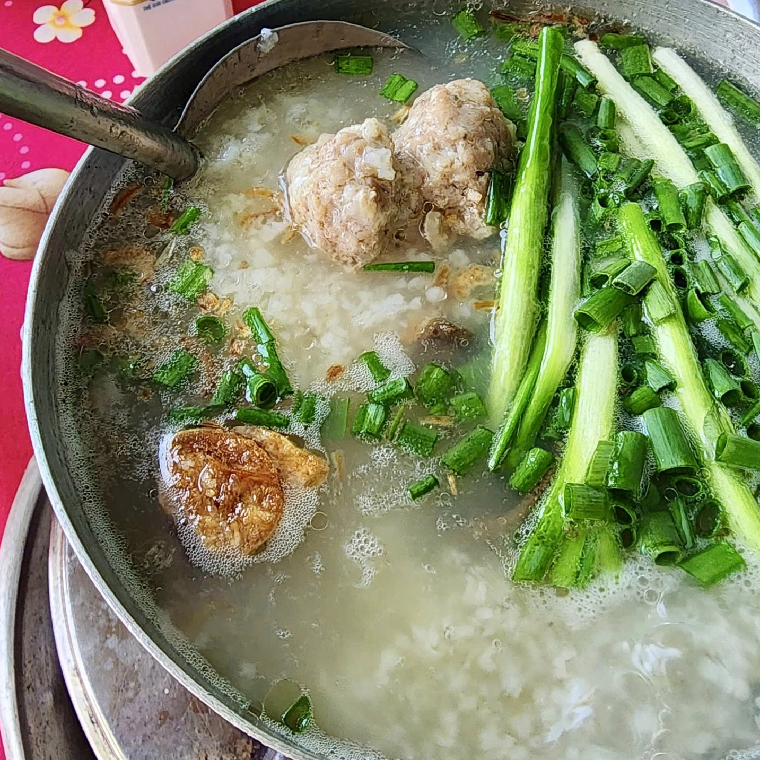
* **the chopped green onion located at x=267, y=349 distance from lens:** 28 centimeters
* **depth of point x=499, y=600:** 26 centimeters
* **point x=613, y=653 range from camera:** 26 centimeters
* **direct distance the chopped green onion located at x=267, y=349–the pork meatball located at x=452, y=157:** 7 centimeters
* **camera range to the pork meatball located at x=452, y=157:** 29 centimeters
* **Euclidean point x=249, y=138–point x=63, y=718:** 15 centimeters
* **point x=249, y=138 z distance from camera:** 32 centimeters
